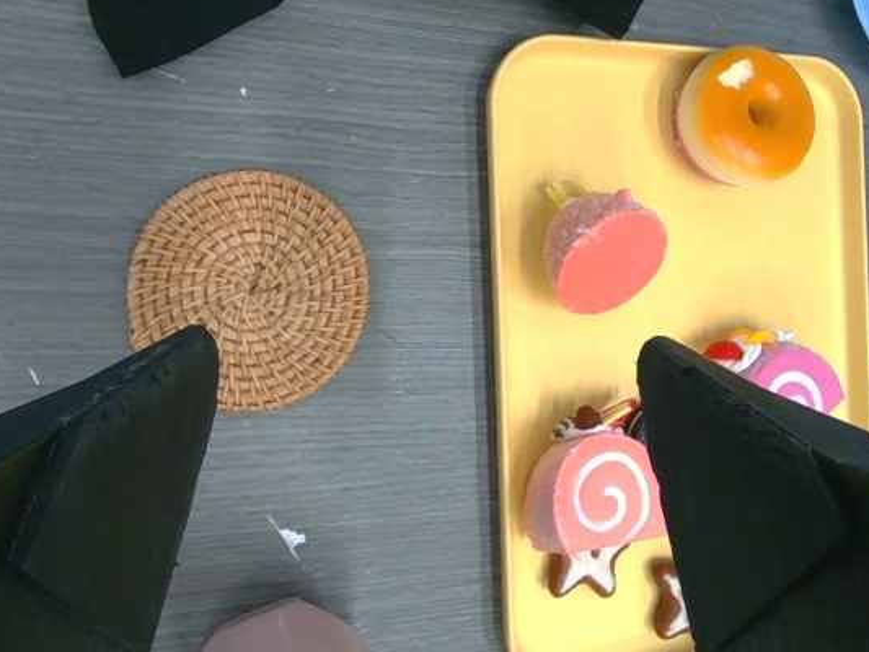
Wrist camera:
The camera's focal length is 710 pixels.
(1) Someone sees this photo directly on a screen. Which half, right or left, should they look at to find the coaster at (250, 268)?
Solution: left
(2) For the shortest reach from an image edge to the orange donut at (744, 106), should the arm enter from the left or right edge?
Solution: right
